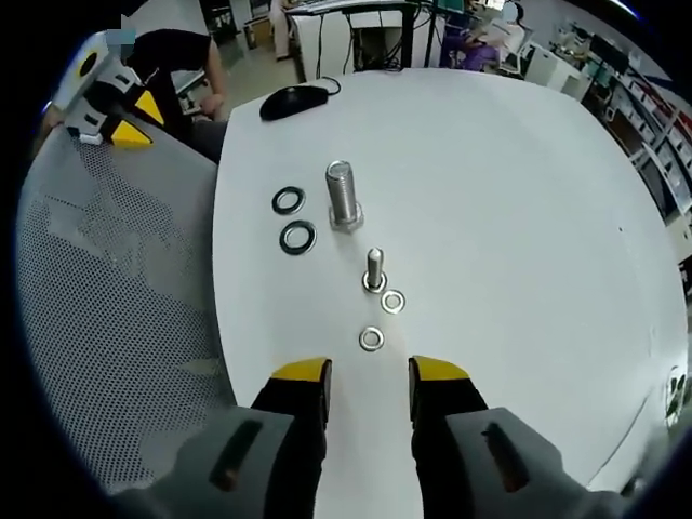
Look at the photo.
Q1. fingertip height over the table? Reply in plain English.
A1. The tips are 38mm up.

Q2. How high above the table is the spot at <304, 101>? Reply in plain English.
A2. Its height is 16mm.

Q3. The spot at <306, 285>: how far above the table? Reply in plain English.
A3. Its height is 0mm.

